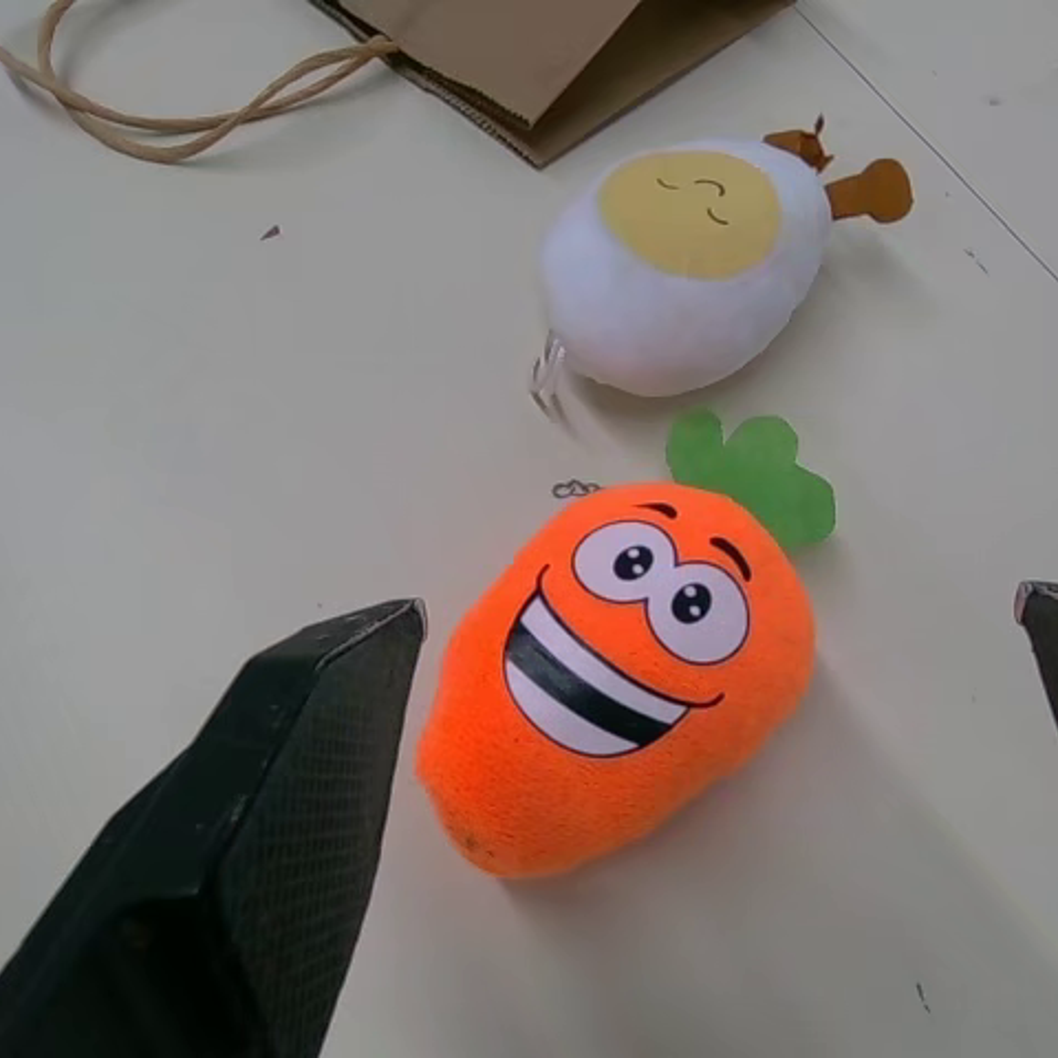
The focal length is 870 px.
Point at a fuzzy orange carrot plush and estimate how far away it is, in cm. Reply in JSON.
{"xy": [627, 673], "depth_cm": 15.2}
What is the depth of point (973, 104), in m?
0.322
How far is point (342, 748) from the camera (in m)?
0.077
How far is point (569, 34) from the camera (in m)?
0.273
